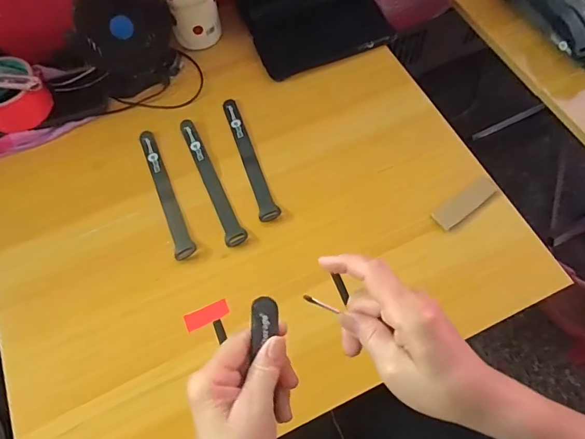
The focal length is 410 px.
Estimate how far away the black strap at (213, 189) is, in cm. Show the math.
Edges: (189, 119), (238, 245)
Real size ≈ 16.9 cm
Size in the image = √((238 - 189)² + (245 - 119)²) = 135 px
Distance from the camera = focal length · real size / size in the image = 410 · 16.9 / 135 = 51.3 cm
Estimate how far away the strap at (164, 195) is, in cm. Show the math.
Edges: (148, 131), (187, 257)
Real size ≈ 16.5 cm
Size in the image = √((187 - 148)² + (257 - 131)²) = 132 px
Distance from the camera = focal length · real size / size in the image = 410 · 16.5 / 132 = 51.2 cm
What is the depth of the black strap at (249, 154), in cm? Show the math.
Edges: (232, 99), (272, 220)
Real size ≈ 16.5 cm
Size in the image = √((272 - 232)² + (220 - 99)²) = 127 px
Distance from the camera = focal length · real size / size in the image = 410 · 16.5 / 127 = 53.3 cm
